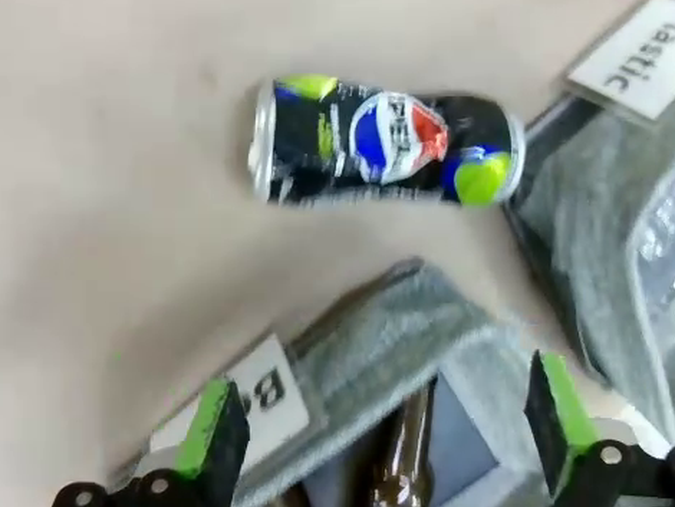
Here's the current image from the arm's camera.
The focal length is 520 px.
Point (657, 333) appears at a camera distance of 31.7 centimeters.
The distance from point (437, 115) to point (629, 88) is 12.5 centimeters.
distance from point (657, 333) to point (424, 375) is roughly 20.6 centimeters
As the crow flies, point (474, 16) to point (481, 171) is 10.1 centimeters.
